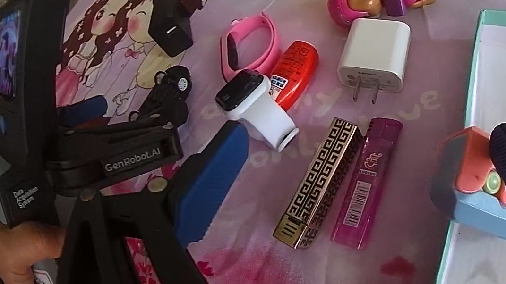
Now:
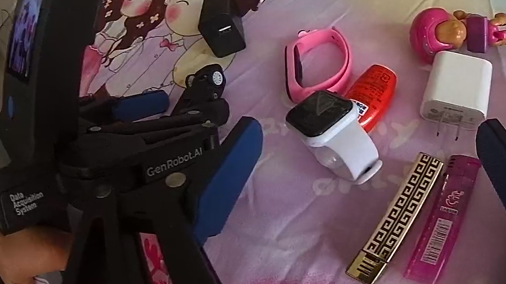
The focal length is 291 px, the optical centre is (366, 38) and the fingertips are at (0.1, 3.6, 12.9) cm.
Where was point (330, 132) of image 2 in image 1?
[243, 105]
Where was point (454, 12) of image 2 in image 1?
out of view
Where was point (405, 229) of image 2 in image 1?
[321, 192]
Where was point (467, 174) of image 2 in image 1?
[385, 136]
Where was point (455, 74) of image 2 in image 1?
[367, 39]
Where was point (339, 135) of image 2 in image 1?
[252, 107]
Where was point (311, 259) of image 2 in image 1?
[251, 227]
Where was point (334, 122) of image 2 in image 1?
[246, 96]
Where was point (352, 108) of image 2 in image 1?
[262, 82]
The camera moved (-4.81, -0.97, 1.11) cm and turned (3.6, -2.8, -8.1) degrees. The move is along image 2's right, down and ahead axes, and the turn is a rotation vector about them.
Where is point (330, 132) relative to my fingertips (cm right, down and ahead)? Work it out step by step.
In image 1: (243, 105)
Lens distortion: too large to triangulate
Depth by eye ≈ 13.8 cm
Right of the camera ≈ -1.8 cm
Down from the camera ≈ 4.6 cm
From the fingertips = (right, down, depth) - fingertips = (-1.8, 4.6, 13.8) - (0.1, 3.6, 12.9) = (-1.9, 1.0, 0.9) cm
Would closing now pinch that exact spot? maybe
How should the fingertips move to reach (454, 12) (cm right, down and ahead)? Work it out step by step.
In image 1: out of view, so can't triangulate
Depth by eye ≈ 24.1 cm
Right of the camera ≈ 7.5 cm
Down from the camera ≈ -2.2 cm
From the fingertips = (right, down, depth) - fingertips = (7.5, -2.2, 24.1) - (0.1, 3.6, 12.9) = (7.4, -5.8, 11.2) cm
Would closing now pinch that exact spot? no
